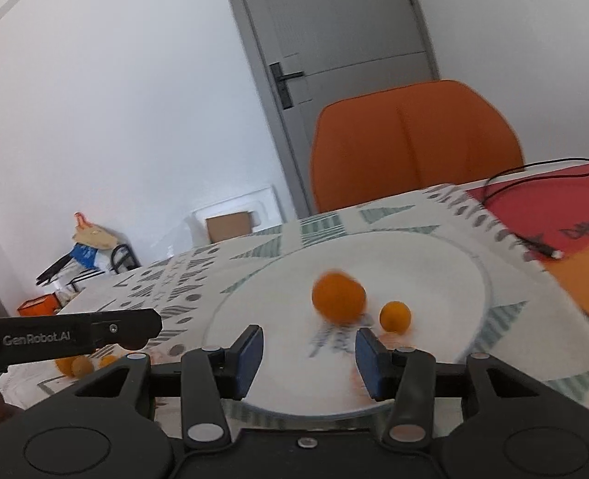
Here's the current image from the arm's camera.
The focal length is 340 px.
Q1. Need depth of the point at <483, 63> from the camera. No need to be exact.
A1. about 101 centimetres

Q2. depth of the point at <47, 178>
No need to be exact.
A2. about 174 centimetres

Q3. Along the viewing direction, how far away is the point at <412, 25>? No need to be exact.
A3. about 138 centimetres

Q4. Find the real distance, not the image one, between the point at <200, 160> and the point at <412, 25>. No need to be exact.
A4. about 127 centimetres

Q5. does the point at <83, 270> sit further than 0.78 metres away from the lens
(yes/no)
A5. yes

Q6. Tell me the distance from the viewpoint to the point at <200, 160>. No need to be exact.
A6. about 170 centimetres

